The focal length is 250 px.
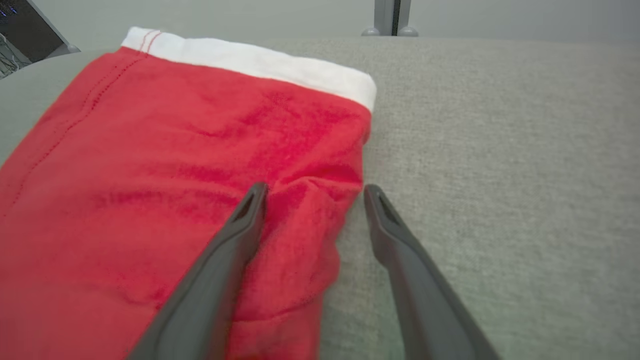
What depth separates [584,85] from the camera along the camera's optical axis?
14.8cm

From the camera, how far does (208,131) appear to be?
0.113 metres

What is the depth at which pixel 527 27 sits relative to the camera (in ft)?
1.308

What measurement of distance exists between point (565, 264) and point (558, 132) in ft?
0.249

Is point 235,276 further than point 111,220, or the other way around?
point 111,220

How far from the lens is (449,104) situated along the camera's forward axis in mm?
147

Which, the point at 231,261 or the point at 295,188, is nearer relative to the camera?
the point at 231,261

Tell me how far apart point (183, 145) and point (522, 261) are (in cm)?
14.8

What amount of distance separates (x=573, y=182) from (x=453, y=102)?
7.2 cm

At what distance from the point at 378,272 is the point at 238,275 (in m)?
0.053

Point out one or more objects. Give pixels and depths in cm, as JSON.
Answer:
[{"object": "garment", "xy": [165, 174], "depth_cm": 10.3}]

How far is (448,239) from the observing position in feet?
0.324

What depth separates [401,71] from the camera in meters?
0.179

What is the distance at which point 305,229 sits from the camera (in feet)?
0.275

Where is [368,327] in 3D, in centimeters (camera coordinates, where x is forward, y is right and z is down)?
(8.5, 1.8, 5.3)

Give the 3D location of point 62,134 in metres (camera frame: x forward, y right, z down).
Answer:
(0.111, -0.122, -0.020)

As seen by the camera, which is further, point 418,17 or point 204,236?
point 418,17

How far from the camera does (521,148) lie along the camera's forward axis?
0.397 ft
